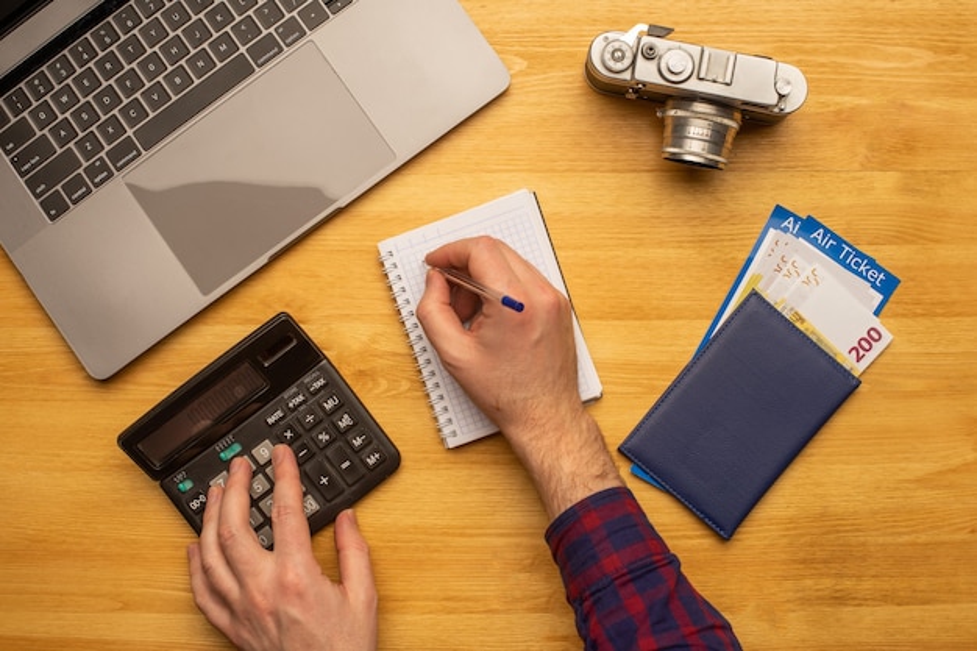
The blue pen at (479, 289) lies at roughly 81.4 cm from the camera.
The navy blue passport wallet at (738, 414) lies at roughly 85.3 cm from the camera.
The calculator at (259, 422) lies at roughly 83.9 cm from the camera.
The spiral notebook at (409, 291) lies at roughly 85.2 cm from the camera.
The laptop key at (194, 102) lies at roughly 82.7 cm from the camera.
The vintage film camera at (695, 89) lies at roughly 82.1 cm from the camera.
